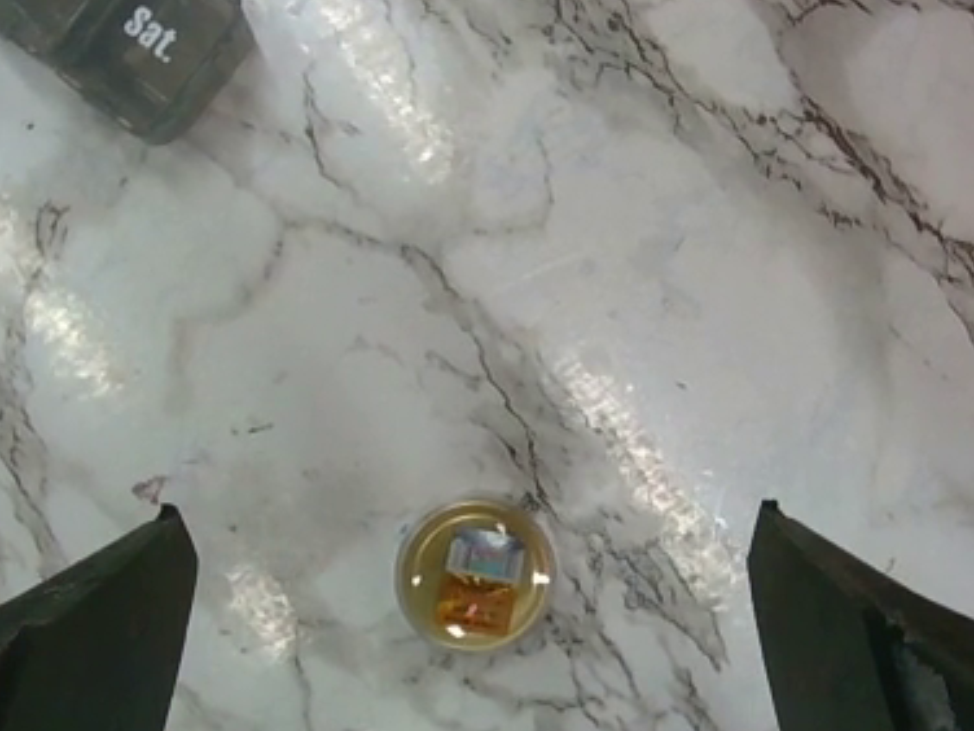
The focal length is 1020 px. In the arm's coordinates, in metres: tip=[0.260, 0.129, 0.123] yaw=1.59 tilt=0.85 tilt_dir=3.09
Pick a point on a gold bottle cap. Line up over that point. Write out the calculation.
Gold bottle cap: pixel (477, 563)
Where the gripper would land: (451, 478)
Error right in the image ≈ 0.006 m
Error up in the image ≈ -0.020 m
Image right, in the arm's axes = (cos(yaw), sin(yaw)) = (cos(1.59), sin(1.59)) = (-0.019, 1.000)
Image up, in the arm's axes = (-sin(yaw), cos(yaw)) = (-1.000, -0.019)
Move = error right · image right + error up · image up = 0.006 · (-0.019, 1.000) + (-0.020) · (-1.000, -0.019) = (0.020, 0.006) m
Target = tip + move = (0.260, 0.129) + (0.020, 0.006) = (0.280, 0.135) m
Length of the move = √(0.020² + 0.006²) = 0.021 m
Lined up already (within 0.02 m)? 0.021 ≥ 0.02, so no
